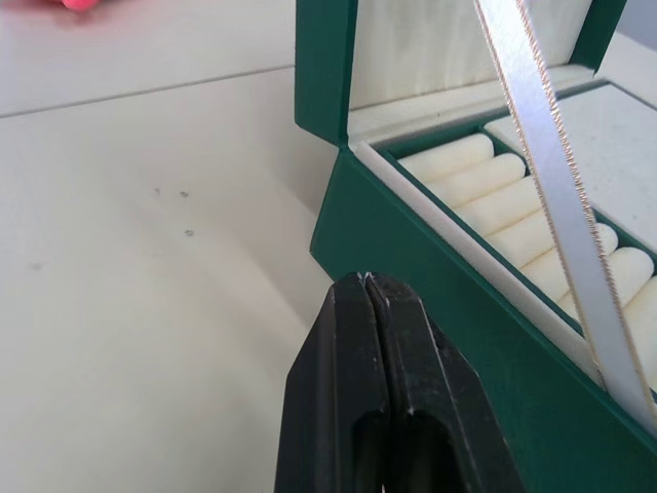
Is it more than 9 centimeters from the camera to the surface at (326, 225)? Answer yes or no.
yes
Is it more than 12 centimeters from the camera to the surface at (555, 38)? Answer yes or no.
yes
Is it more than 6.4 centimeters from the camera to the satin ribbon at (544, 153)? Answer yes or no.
yes
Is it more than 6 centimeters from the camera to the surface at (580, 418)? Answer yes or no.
yes
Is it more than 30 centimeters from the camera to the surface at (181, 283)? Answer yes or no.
no
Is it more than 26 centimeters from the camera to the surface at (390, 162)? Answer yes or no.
no
